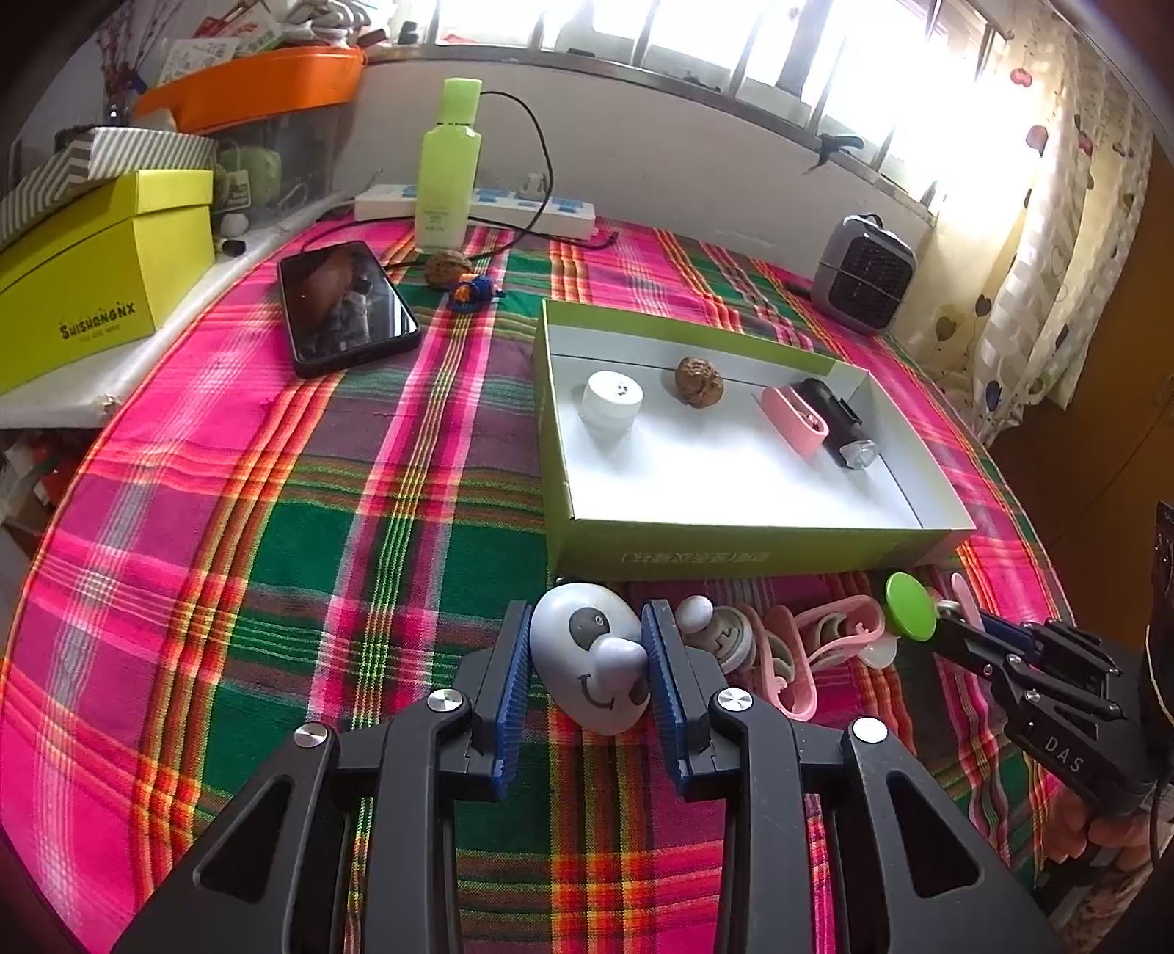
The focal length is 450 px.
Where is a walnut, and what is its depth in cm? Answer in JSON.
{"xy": [698, 382], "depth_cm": 22.9}
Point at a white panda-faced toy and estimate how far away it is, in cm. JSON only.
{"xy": [588, 657], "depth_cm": 10.4}
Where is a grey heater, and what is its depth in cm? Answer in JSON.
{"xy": [866, 266], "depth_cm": 38.8}
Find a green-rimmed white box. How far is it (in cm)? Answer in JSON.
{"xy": [690, 494], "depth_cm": 20.0}
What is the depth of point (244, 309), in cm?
22.7
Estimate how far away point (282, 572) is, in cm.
13.4
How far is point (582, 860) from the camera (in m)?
0.10
